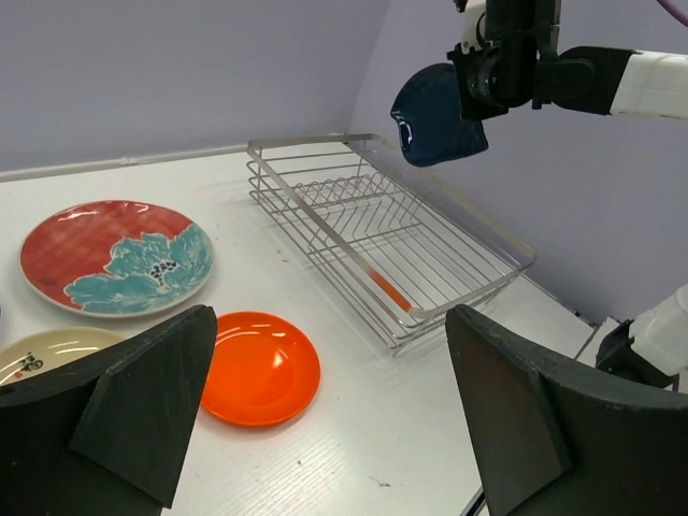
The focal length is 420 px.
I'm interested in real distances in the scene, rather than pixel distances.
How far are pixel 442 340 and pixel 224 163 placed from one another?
515 mm

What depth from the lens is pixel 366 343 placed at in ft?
1.84

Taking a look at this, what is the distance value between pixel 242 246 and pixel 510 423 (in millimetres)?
576

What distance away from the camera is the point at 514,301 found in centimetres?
73.9

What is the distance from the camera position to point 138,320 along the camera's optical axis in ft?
1.57

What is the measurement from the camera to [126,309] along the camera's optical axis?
0.47 meters

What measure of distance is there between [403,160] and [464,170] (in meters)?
0.16

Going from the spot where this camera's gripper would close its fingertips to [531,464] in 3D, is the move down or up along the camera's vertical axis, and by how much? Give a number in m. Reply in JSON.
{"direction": "down", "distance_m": 0.024}

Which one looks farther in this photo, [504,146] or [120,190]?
[504,146]

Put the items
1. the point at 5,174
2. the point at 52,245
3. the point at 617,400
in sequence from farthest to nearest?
the point at 5,174 > the point at 52,245 > the point at 617,400

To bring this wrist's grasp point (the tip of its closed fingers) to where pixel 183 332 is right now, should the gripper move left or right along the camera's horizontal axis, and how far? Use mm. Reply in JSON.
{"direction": "left", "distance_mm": 42}

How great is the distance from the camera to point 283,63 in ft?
2.75

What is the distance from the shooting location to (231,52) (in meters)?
0.75

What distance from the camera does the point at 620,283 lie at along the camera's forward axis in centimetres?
75.2

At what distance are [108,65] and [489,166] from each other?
70.0 cm

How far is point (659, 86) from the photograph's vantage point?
1.207 feet

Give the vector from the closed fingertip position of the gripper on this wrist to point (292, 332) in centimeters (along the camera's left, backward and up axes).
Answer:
(6.1, -37.2, -6.9)

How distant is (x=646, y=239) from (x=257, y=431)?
2.280 feet

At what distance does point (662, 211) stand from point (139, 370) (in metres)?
0.82

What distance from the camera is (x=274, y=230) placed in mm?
687

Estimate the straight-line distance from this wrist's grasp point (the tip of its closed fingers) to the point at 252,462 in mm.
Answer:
318

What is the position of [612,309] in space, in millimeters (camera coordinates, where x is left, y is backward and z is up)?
(-493, -775, -84)

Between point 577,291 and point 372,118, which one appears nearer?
point 577,291

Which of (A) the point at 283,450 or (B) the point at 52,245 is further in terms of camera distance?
(B) the point at 52,245

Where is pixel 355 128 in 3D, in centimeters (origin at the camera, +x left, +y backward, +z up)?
(-2.1, -107.5, 34.7)

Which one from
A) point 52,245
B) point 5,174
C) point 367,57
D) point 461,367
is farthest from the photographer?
point 367,57

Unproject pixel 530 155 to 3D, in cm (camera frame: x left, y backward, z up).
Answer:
(-35.0, -79.8, 20.8)
